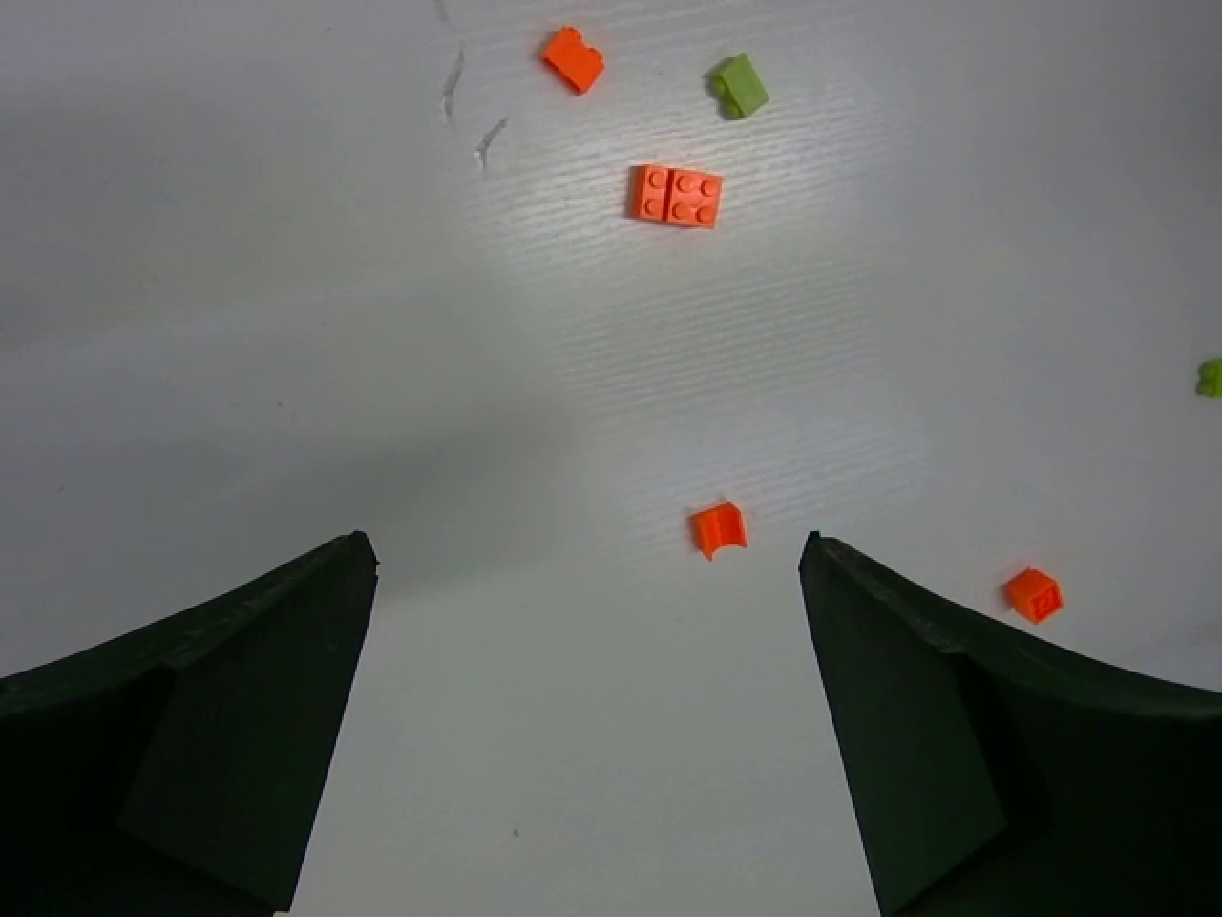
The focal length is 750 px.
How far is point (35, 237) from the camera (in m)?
0.195
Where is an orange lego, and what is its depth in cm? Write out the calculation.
Position in the image: (1033, 591)
Endpoints: (1020, 574), (1049, 616)
Apparent size = sqrt((1049 - 1020)^2 + (616 - 574)^2) = 51 px
Real size ≈ 2.2 cm
Depth = focal length * real size / apparent size = 750 * 2.2 / 51 = 32.4 cm
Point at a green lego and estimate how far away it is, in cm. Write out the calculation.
Position in the image: (736, 85)
Endpoints: (723, 64), (751, 114)
Apparent size = sqrt((751 - 723)^2 + (114 - 64)^2) = 57 px
Real size ≈ 1.7 cm
Depth = focal length * real size / apparent size = 750 * 1.7 / 57 = 22.4 cm
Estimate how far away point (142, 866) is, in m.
0.078
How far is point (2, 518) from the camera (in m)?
0.214
